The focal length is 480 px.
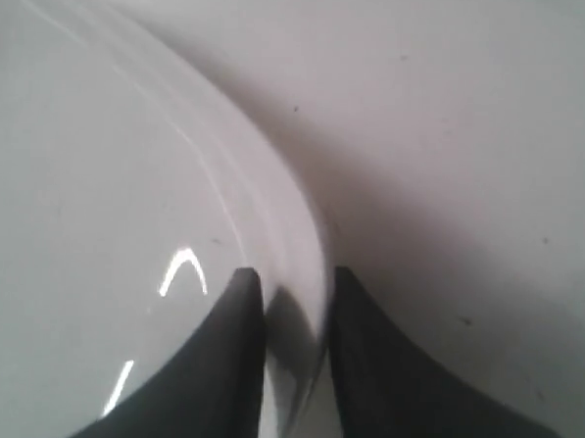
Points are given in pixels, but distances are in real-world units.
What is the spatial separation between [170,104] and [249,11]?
0.037 metres

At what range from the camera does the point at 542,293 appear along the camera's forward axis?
10.9cm

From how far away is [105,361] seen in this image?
0.487ft

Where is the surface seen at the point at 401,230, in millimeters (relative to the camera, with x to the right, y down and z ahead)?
(27, 3, 122)

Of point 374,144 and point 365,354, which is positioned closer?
point 365,354

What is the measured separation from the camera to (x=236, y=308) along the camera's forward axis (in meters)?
0.098

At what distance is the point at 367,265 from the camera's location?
126 millimetres

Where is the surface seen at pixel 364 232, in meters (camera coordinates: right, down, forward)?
(0.019, 0.004, 0.126)

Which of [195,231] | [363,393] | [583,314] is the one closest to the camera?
[363,393]

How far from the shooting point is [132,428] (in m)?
0.067

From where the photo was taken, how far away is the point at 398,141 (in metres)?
0.121

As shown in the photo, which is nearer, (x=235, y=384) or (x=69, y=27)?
(x=235, y=384)

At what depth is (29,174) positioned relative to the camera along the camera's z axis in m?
0.163

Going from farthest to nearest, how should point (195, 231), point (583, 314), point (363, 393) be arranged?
point (195, 231) > point (583, 314) > point (363, 393)

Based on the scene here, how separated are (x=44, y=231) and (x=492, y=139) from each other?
0.138m

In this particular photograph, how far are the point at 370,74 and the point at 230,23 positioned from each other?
4.9cm

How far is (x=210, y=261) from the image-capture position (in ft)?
0.459

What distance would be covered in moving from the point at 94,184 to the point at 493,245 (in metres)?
0.119

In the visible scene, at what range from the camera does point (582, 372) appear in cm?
10.7

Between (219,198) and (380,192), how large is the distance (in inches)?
1.87

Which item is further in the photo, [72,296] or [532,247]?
[72,296]

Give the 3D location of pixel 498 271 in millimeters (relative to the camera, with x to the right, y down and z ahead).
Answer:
(47, 12, 112)
